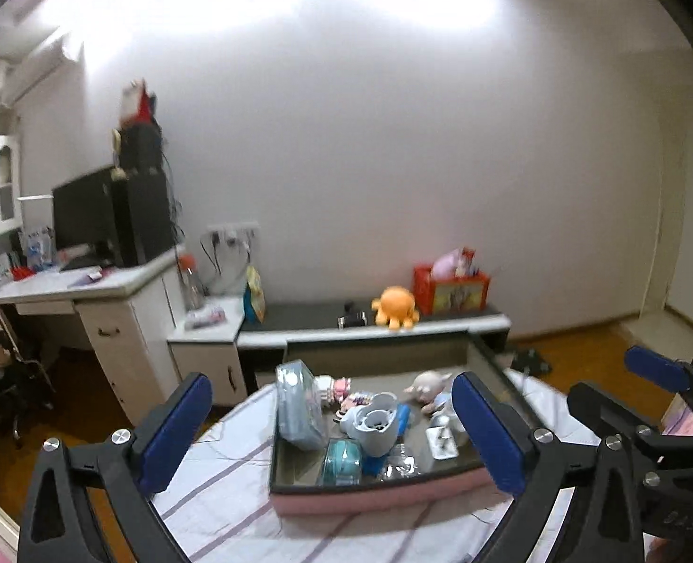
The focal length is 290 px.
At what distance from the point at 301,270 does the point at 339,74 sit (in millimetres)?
948

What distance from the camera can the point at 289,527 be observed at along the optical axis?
0.624ft

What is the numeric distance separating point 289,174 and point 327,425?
1.125 metres

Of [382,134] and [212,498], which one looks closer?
[212,498]

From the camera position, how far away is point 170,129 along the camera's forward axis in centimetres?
104.9

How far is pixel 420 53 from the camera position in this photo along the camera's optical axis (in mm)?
1058

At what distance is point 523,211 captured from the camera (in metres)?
1.386

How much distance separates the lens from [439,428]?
0.827 feet

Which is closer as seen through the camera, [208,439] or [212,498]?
[212,498]

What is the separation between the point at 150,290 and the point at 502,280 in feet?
5.710

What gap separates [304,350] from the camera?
40.3 cm

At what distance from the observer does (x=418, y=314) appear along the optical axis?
121.9 centimetres

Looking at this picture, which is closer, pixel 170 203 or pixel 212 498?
pixel 212 498

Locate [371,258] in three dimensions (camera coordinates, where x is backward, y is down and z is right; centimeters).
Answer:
(-138.2, -11.0, 11.9)

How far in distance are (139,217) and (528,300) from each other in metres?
2.103

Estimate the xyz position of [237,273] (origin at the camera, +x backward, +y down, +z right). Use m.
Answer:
(-1.310, -0.038, -0.514)

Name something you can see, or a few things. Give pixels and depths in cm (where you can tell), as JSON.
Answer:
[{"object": "clear plastic case", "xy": [299, 411]}, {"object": "round counter", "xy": [241, 512], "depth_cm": 19.8}, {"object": "pink-sided box", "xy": [378, 491], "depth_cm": 19.5}]

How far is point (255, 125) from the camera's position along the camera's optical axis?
1111 mm
